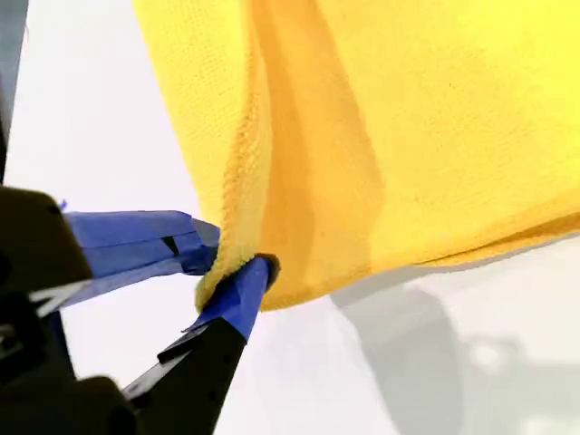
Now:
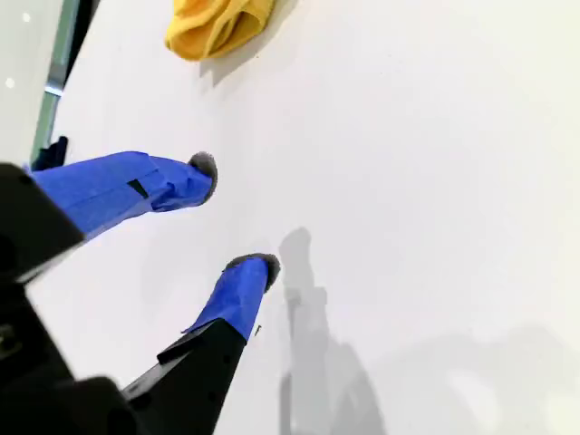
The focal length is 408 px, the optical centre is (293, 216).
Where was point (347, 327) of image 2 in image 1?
out of view
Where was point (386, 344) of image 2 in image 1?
out of view
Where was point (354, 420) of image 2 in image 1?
out of view
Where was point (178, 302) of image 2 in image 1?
[384, 411]
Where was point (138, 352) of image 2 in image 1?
out of view
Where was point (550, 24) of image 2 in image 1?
out of view
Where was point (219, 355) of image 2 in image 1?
on the gripper
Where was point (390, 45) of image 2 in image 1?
out of view
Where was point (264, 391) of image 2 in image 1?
out of view
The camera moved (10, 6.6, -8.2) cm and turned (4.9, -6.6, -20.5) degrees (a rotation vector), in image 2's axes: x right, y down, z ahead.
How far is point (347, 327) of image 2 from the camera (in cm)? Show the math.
In image 1: out of view, so can't triangulate
Depth ~ 16.4 cm
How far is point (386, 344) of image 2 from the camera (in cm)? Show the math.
In image 1: out of view, so can't triangulate
Depth ~ 15.1 cm
